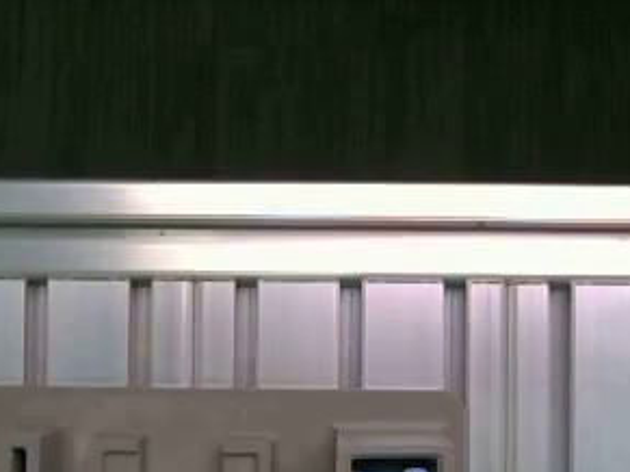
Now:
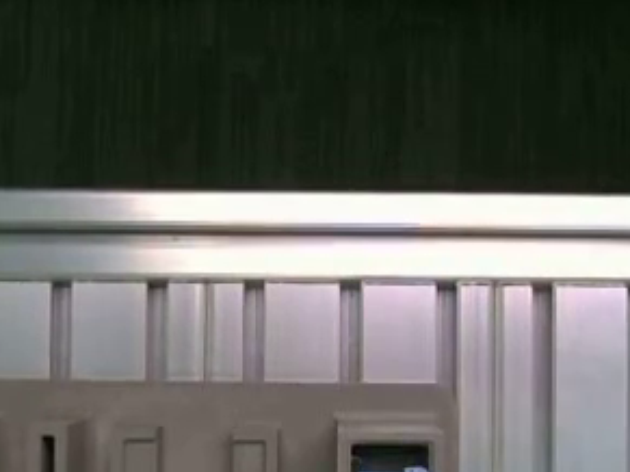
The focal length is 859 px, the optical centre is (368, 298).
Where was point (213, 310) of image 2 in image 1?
[201, 311]
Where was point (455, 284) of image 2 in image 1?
[465, 282]
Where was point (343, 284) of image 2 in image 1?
[342, 282]
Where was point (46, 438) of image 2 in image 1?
[17, 450]
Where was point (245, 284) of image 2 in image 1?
[237, 283]
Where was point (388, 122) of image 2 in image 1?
[390, 119]
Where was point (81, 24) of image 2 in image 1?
[75, 19]
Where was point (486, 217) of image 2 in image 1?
[498, 209]
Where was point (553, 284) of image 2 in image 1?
[571, 282]
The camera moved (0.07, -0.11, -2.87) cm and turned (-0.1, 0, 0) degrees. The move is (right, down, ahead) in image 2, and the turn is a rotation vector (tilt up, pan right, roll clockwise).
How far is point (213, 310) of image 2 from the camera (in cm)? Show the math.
In image 1: (201, 311)
Lens distortion: small
Without the rotation = (201, 311) rotated by (0.1, 0, 0) degrees = (201, 310)
Parallax in x = 201 - 213 = -12 px
Pixels from centre = 201 - 368 = -167 px
Depth = (focal length * move right - pixels from centre * move ahead) / parallax = (859 * 0.07 - (-167) * (-2.87)) / (-12) = (60.13 - 479.29) / (-12) = -419.16 / (-12) = 34.9 cm
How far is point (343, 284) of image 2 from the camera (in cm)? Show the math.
In image 1: (342, 282)
Lens distortion: small
Without the rotation = (342, 282) rotated by (0.1, 0, 0) degrees = (342, 281)
Parallax in y = 281 - 284 = -3 px, too small to triangulate
Estimated depth: about 35.6 cm
